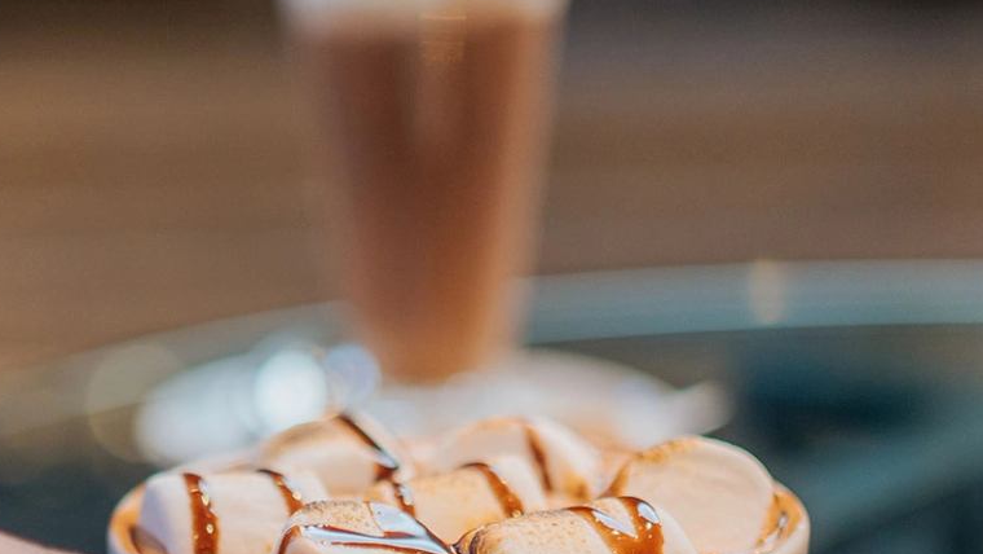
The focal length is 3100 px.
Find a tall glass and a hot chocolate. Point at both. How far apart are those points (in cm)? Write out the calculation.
Tall glass: pixel (431, 148), depth ≈ 94.6 cm
Hot chocolate: pixel (461, 518), depth ≈ 55.0 cm
Gap in the image plane ≈ 11.1 cm
Depth gap = 94.6 - 55.0 = 39.6 cm
Straight-line distance = sqrt(gap in the image plane^2 + depth gap^2) = sqrt(11.1^2 + 39.6^2) = 41.1 cm
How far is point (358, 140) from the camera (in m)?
0.958
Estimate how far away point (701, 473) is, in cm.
55.4
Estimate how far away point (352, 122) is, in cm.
95.7
